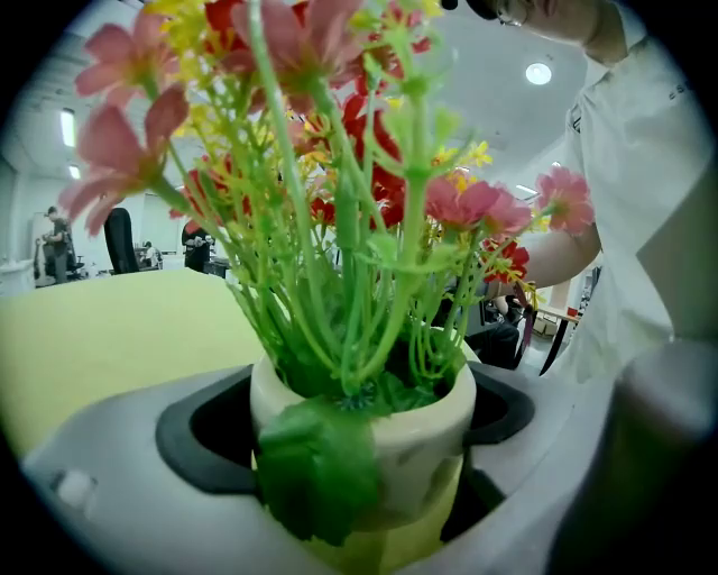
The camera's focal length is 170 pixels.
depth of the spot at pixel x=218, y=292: 38.9cm
